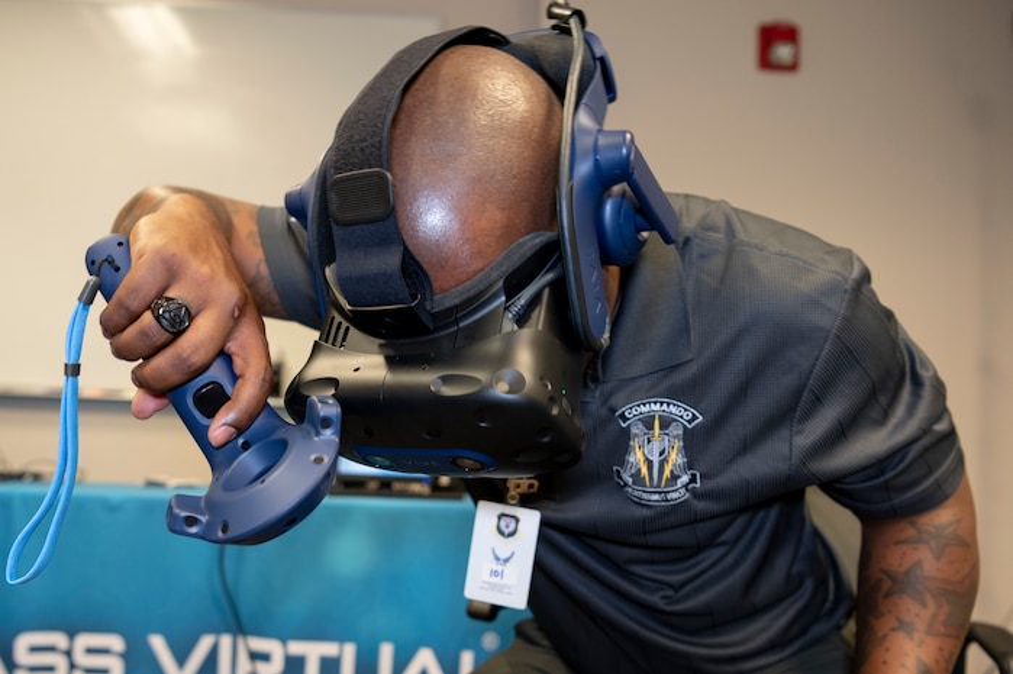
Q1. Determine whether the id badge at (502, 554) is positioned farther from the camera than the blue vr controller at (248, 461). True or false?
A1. True.

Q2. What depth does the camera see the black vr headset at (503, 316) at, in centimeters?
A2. About 71.0 cm.

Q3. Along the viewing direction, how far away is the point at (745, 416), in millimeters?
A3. About 950 mm.

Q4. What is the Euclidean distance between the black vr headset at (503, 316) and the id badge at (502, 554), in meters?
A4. About 0.383 m.

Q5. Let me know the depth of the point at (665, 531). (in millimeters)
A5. About 973 mm.

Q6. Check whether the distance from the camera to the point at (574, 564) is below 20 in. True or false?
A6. False.

